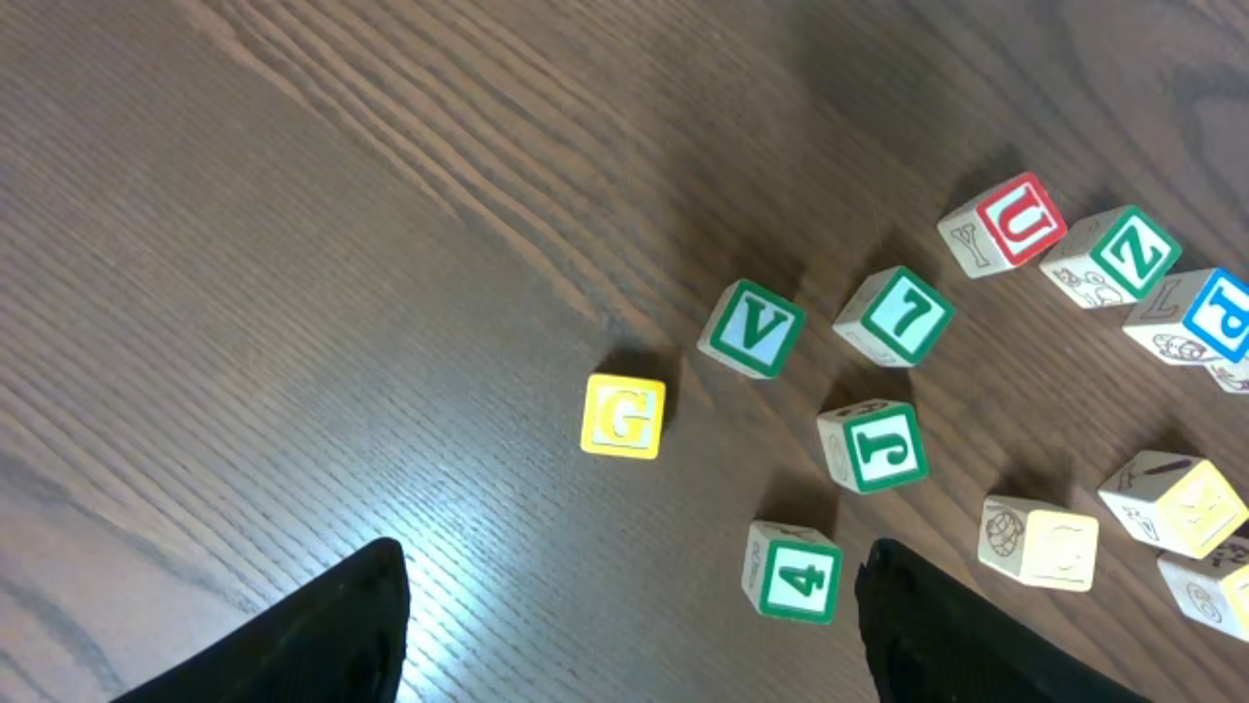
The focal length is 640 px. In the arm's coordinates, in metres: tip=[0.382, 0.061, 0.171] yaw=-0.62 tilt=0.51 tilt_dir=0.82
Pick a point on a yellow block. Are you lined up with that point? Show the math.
Yellow block: pixel (621, 422)
Spot straight below the gripper: (597, 459)
Offset right in the picture ≈ 0.009 m
Offset up in the picture ≈ 0.015 m
Picture right, in the arm's axes = (cos(yaw), sin(yaw)) = (cos(-0.62), sin(-0.62)) = (0.814, -0.581)
Picture up, in the arm's axes = (-sin(yaw), cos(yaw)) = (0.581, 0.814)
Move = offset right × picture right + offset up × picture up = 0.009 × (0.814, -0.581) + 0.015 × (0.581, 0.814) = (0.016, 0.007) m
Goal = tip + move = (0.382, 0.061) + (0.016, 0.007) = (0.398, 0.068) m
Length of the move = √(0.016² + 0.007²) = 0.017 m
Lined up (within 0.02 m)? 0.017 < 0.02, so yes
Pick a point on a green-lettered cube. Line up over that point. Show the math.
Green-lettered cube: pixel (791, 569)
Spot straight below the gripper: (597, 459)
Offset right in the picture ≈ 0.076 m
Offset up in the picture ≈ -0.041 m
Picture right, in the arm's axes = (cos(yaw), sin(yaw)) = (cos(-0.62), sin(-0.62)) = (0.814, -0.581)
Picture up, in the arm's axes = (-sin(yaw), cos(yaw)) = (0.581, 0.814)
Move = offset right × picture right + offset up × picture up = 0.076 × (0.814, -0.581) + (-0.041) × (0.581, 0.814) = (0.038, -0.078) m
Goal = tip + move = (0.382, 0.061) + (0.038, -0.078) = (0.420, -0.017) m
Length of the move = √(0.038² + (-0.078)²) = 0.087 m
Lined up already (within 0.02 m)? 0.087 ≥ 0.02, so no
